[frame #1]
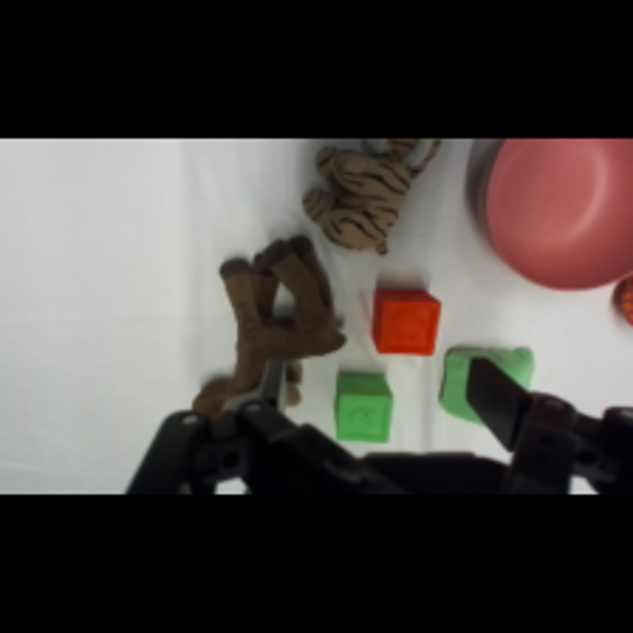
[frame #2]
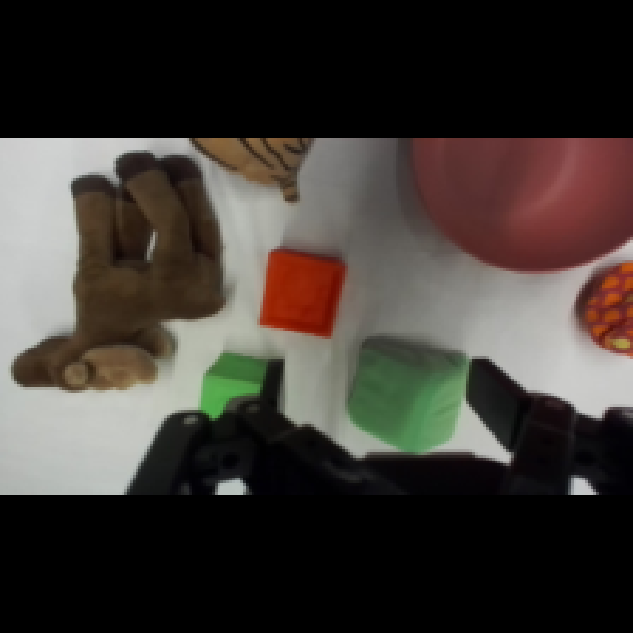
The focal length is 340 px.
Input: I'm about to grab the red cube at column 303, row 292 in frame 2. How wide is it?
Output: approximately 0.054 meters
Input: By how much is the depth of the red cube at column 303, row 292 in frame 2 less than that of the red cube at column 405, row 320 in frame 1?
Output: 0.085 meters
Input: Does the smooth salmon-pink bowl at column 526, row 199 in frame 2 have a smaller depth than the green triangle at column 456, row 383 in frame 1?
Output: yes
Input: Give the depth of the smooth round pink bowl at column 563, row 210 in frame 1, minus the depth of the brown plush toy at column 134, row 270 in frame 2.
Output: 0.091 meters
